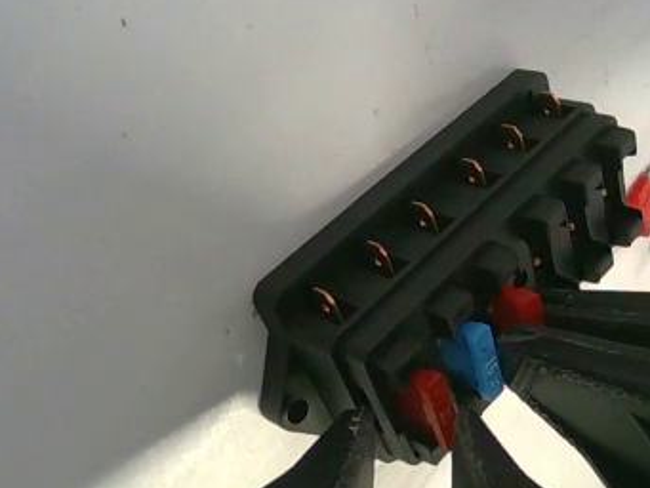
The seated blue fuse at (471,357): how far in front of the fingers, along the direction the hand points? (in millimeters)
8

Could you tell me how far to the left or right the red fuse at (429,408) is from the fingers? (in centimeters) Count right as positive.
1.0

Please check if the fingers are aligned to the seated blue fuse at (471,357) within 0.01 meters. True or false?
False

